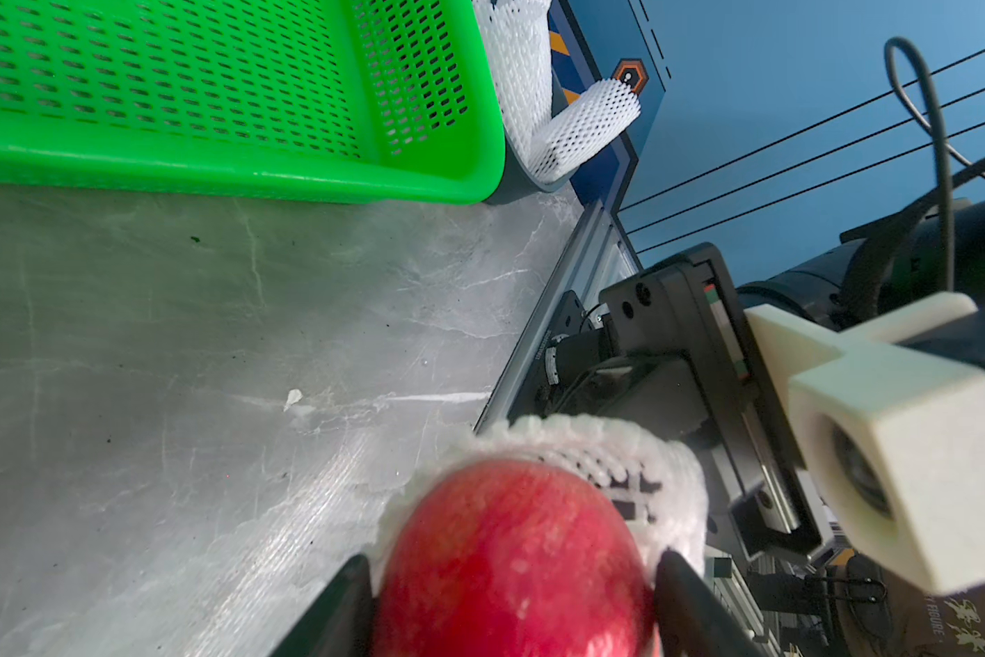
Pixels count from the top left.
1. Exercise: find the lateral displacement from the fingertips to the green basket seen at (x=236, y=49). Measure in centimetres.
left by 16.9
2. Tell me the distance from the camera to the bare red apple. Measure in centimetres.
7.9
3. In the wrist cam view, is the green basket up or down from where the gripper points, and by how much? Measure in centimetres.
up by 9.4
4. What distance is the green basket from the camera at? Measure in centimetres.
28.3
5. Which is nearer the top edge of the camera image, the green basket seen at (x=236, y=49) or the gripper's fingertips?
the green basket seen at (x=236, y=49)
